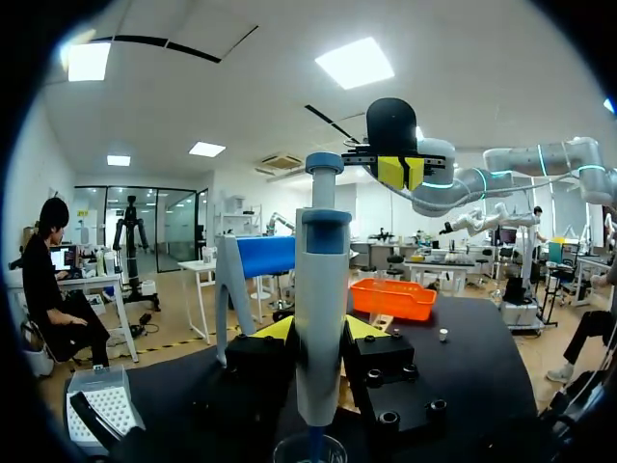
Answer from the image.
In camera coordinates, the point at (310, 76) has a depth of 1.60 m.
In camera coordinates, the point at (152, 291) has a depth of 2.14 m.
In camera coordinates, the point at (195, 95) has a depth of 1.61 m.
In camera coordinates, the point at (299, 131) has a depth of 2.91 m.
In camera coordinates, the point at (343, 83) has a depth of 1.63 m.
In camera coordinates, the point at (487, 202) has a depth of 3.74 m.
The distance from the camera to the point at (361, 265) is 5.57 m.
